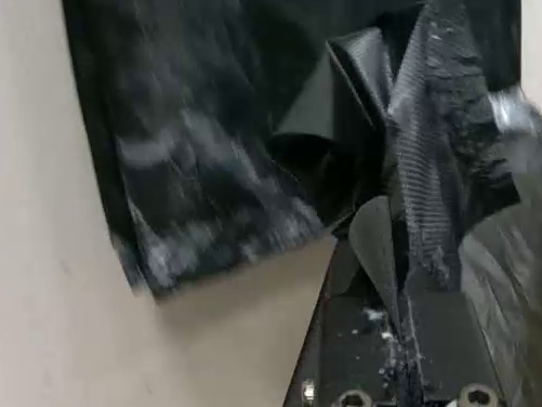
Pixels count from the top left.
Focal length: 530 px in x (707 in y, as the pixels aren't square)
1. I want to know how far pixel (48,77) is from the camera. A rough figure will do.
35 centimetres
2. Depth to pixel (28,339), please. A rough figure will do.
38 centimetres
3. Can you measure pixel (221,379) to pixel (48,77)? A rough figure will do.
20 centimetres
4. Work out how far pixel (117,389) is from pixel (74,394). A rough figure will do.
3 centimetres
5. how far between pixel (62,368) and pixel (28,339)
A rough figure will do.
3 centimetres
6. If I'm looking through this camera, how far away is pixel (221,379)? A rough figure will do.
42 centimetres
7. How far from the camera would you say pixel (117,389) is? A rough figure will do.
40 centimetres
8. How far back from the lens is pixel (62,368)? A rough figure will do.
39 centimetres
